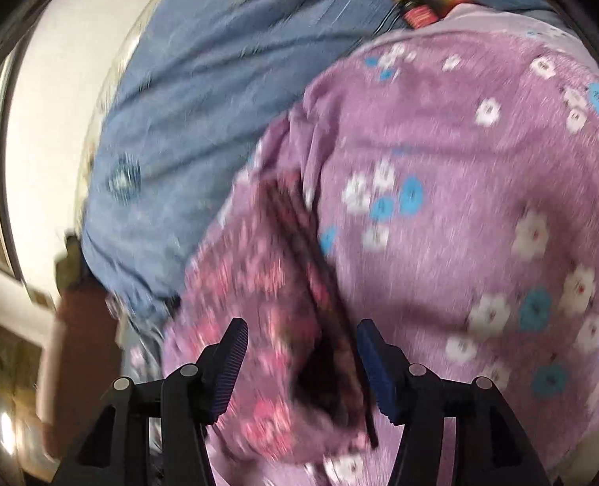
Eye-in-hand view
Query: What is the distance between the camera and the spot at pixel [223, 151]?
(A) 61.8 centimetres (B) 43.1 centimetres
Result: (B) 43.1 centimetres
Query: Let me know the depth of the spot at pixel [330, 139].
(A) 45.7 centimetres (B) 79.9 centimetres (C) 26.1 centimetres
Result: (C) 26.1 centimetres
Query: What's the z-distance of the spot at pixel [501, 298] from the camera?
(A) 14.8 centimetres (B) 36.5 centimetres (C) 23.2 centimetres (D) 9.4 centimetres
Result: (D) 9.4 centimetres
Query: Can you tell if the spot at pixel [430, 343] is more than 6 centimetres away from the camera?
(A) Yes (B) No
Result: (A) Yes
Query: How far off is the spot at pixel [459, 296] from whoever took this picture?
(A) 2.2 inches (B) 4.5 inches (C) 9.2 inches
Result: (B) 4.5 inches
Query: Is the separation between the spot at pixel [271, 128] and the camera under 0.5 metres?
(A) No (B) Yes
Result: (B) Yes
